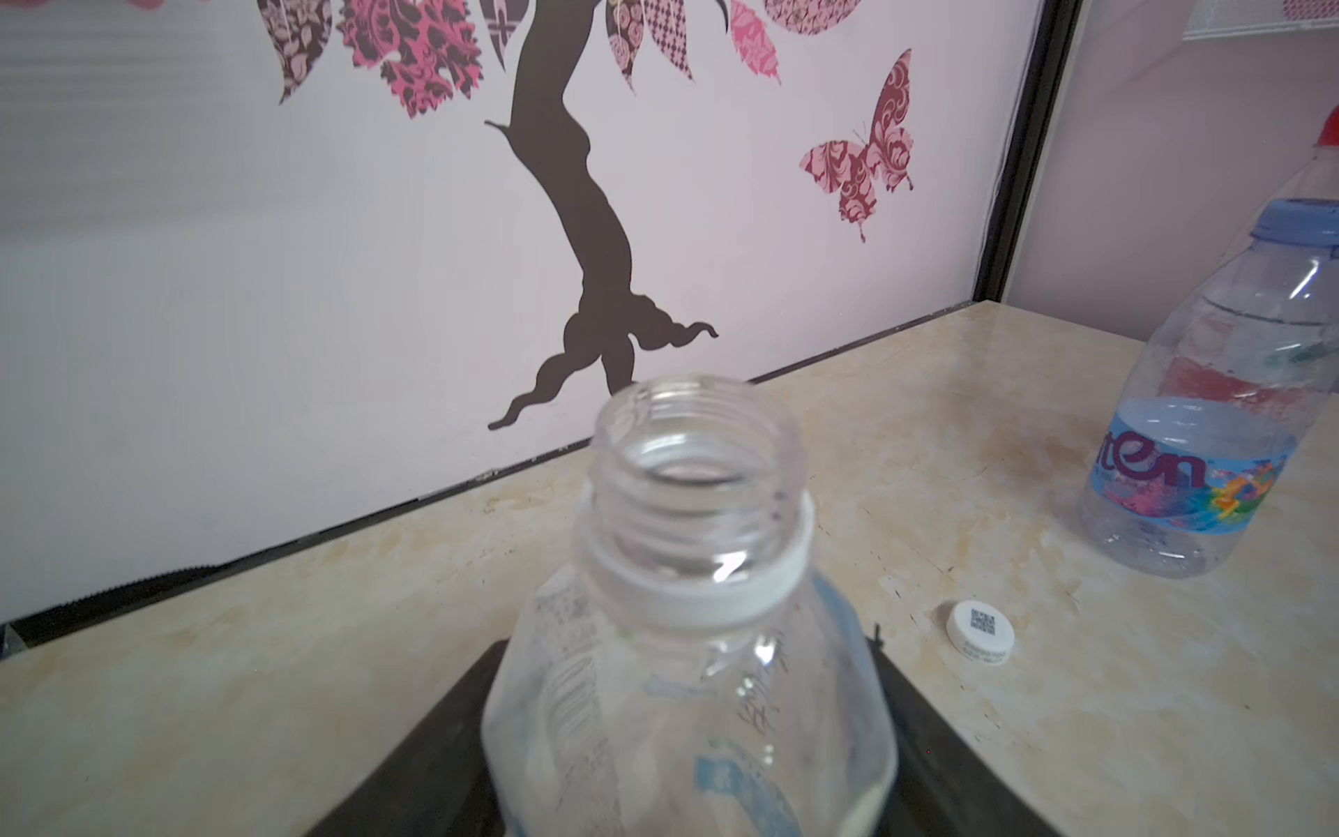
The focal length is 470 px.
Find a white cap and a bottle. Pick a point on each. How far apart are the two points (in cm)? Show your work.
White cap: at (978, 626), depth ~ 25.3 cm
Bottle: at (1229, 385), depth ~ 23.6 cm
Offset across the image ~ 16.8 cm
Depth offset = 25.3 - 23.6 = 1.7 cm
Total distance = sqrt(offset across the image**2 + depth offset**2) = sqrt(16.8**2 + 1.7**2) = 16.9 cm
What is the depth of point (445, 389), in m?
0.398
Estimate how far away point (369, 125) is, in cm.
32.0
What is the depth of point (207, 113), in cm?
28.3
